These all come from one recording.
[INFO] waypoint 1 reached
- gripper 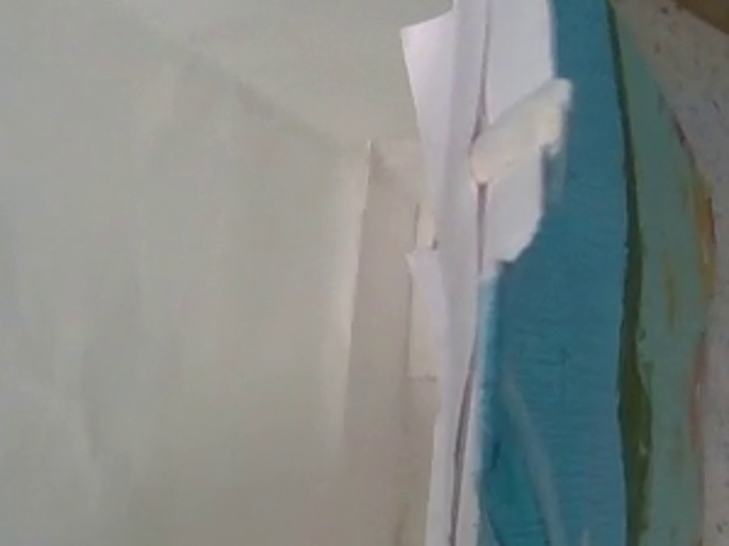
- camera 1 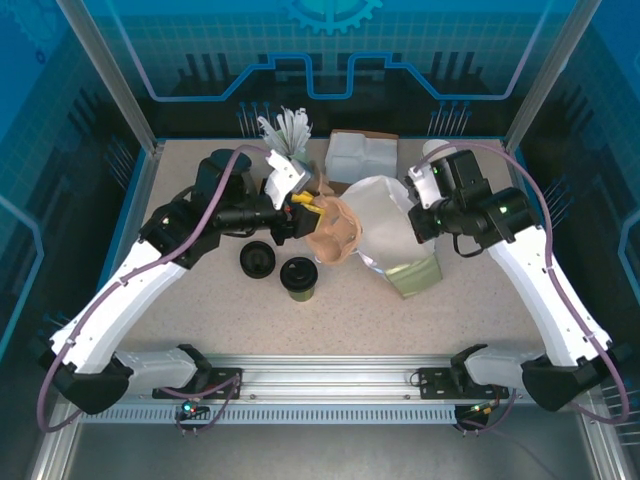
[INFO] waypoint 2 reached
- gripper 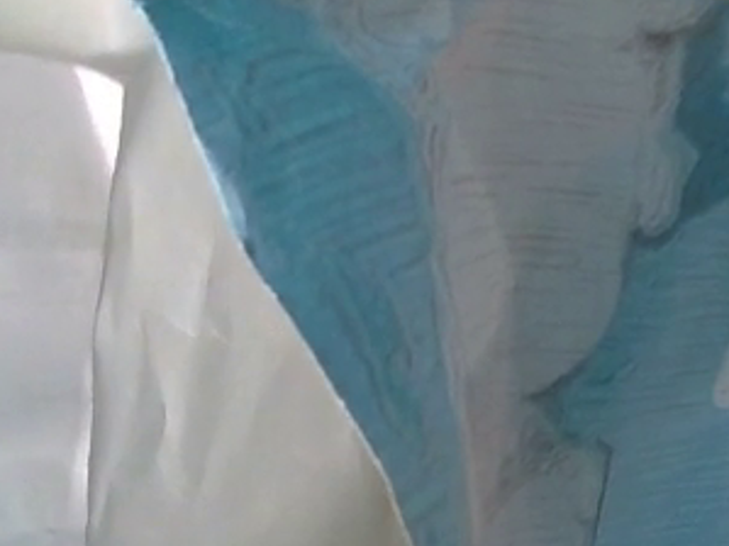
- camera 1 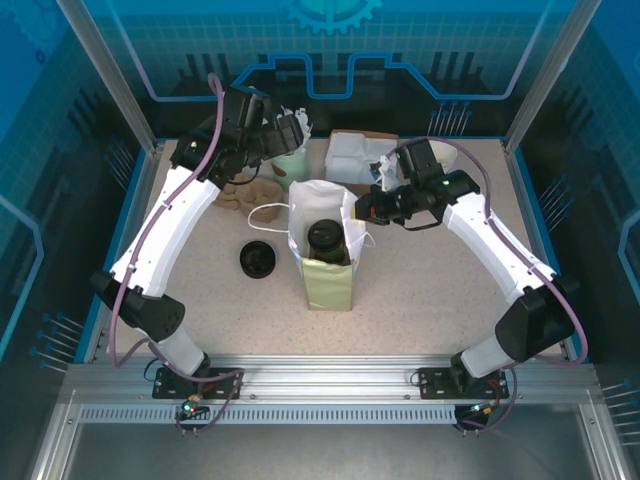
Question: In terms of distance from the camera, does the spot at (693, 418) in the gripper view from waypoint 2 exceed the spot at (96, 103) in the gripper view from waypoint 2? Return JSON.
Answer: {"estimate": false}

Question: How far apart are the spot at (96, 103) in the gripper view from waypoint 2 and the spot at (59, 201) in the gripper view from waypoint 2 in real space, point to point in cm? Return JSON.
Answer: {"estimate_cm": 2.0}

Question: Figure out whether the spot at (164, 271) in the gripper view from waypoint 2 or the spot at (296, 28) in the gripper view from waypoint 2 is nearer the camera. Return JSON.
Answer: {"estimate": "spot at (296, 28) in the gripper view from waypoint 2"}

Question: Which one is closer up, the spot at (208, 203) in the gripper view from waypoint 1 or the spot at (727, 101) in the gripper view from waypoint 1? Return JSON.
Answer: {"estimate": "spot at (208, 203) in the gripper view from waypoint 1"}

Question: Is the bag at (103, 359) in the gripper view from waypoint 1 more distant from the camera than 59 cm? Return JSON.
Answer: {"estimate": false}

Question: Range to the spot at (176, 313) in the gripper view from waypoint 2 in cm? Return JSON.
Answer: {"estimate_cm": 20.2}

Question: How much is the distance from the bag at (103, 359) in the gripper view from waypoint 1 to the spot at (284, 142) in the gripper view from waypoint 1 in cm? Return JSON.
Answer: {"estimate_cm": 9.6}

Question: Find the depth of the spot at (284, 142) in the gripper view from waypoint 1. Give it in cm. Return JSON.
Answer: {"estimate_cm": 33.8}

